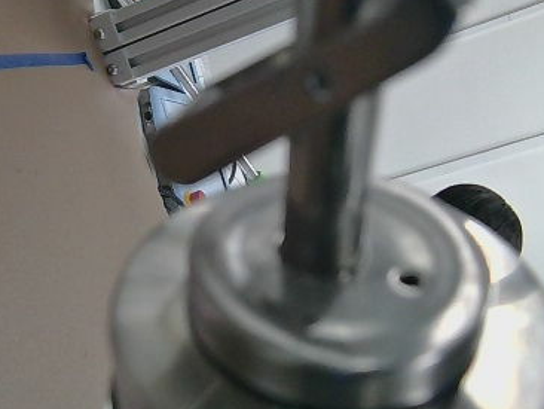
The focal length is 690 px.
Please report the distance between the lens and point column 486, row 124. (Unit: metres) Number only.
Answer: 2.425
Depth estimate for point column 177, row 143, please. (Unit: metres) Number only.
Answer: 0.125
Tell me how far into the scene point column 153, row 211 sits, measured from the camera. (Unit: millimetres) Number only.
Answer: 635
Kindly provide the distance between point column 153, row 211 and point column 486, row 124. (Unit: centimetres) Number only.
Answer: 200.1
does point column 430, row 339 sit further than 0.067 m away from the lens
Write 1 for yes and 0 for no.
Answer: 1
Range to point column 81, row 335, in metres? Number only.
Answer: 0.458
